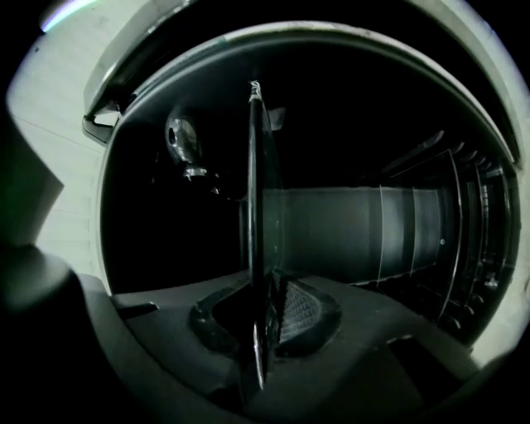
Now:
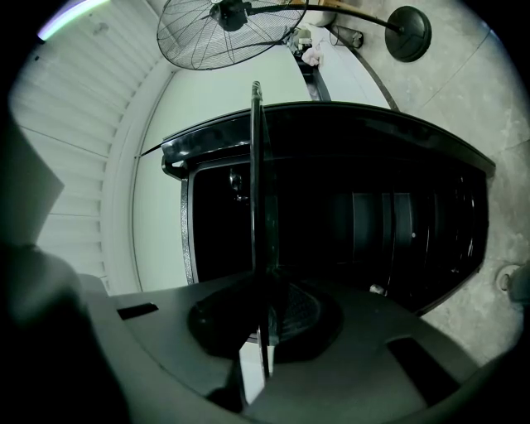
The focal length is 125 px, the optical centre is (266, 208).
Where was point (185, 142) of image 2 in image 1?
moved
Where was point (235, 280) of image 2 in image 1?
on the gripper
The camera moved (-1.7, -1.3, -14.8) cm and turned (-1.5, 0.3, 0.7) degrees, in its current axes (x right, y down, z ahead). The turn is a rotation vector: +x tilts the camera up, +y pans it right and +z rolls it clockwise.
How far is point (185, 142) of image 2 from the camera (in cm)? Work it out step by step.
Match in image 1: it moved, so can't triangulate
Depth by eye ≈ 15.6 cm
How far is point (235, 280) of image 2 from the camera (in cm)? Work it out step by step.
Match in image 1: it moves with the camera, so can't triangulate
Depth by eye ≈ 8.0 cm
